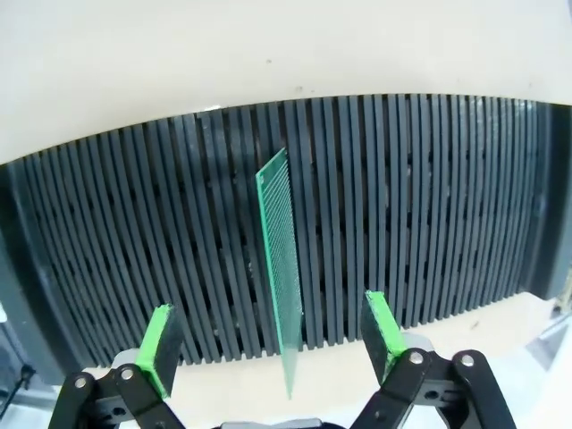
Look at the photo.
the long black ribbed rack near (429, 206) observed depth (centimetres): 21.0
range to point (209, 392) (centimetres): 26.0
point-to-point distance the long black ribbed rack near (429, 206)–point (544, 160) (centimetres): 12.3
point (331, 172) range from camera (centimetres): 19.2
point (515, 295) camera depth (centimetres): 27.6
